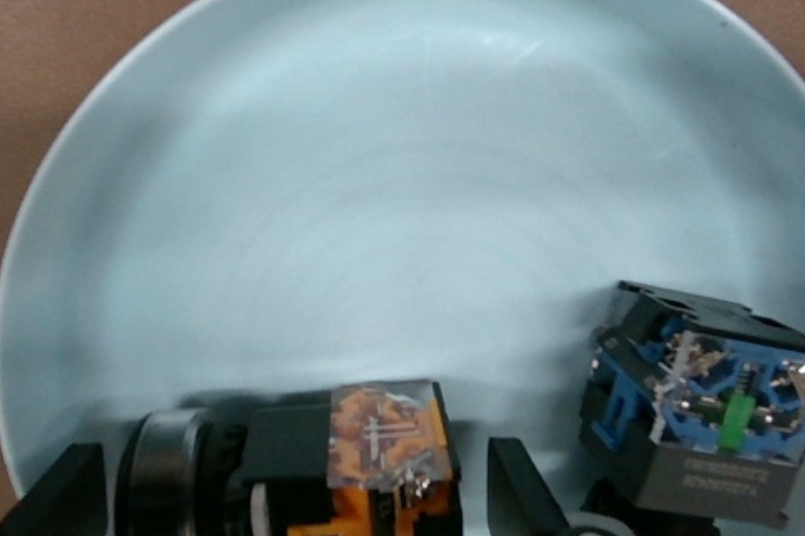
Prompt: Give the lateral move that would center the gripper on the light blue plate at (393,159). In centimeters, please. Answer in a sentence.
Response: Taken left-right from the claw, the light blue plate at (393,159) is located 2.2 cm to the right.

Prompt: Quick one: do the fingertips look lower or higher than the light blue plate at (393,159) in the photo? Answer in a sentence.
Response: The fingertips are lower in the photo.

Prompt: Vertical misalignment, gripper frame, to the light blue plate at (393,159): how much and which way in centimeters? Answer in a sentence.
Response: Viewed through the wrist-mounted camera, the light blue plate at (393,159) is displaced vertically from the gripper's boresight by 7.5 cm up.

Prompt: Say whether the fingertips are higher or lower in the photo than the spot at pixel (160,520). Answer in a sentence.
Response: The fingertips are higher in the photo.

